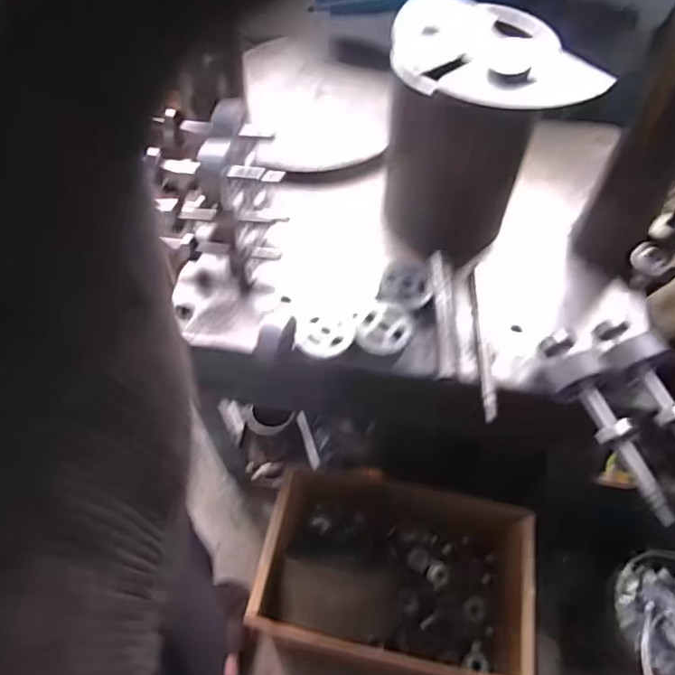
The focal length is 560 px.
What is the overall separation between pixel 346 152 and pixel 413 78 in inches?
8.25

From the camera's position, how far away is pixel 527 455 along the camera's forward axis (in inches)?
32.32

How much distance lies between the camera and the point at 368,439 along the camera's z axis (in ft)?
2.88

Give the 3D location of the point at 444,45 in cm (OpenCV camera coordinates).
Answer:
(8.7, -24.0, 45.4)

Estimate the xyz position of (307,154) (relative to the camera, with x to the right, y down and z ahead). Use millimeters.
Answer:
(-35, -210, 635)

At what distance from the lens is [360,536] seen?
2.611 feet

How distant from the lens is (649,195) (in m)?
0.50

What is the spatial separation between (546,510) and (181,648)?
57.8 centimetres

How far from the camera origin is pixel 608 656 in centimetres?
75.7

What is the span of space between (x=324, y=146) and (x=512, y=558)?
535 millimetres

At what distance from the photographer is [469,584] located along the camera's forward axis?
0.78 metres

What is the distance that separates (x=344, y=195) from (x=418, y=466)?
0.46 meters

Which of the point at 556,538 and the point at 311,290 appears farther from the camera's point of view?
the point at 556,538

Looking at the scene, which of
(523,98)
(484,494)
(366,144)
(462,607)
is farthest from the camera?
(484,494)

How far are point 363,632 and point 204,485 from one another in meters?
0.34

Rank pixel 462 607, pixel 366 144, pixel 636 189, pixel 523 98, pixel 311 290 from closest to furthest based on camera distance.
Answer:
1. pixel 523 98
2. pixel 636 189
3. pixel 311 290
4. pixel 366 144
5. pixel 462 607

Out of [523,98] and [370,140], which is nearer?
[523,98]

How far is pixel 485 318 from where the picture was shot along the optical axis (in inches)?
21.53

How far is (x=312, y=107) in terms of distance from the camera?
0.69 meters

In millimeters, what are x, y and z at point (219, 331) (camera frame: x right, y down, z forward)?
(-116, -7, 540)

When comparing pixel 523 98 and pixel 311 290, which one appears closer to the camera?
pixel 523 98

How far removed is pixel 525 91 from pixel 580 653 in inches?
29.03

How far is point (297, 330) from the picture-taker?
0.51 m
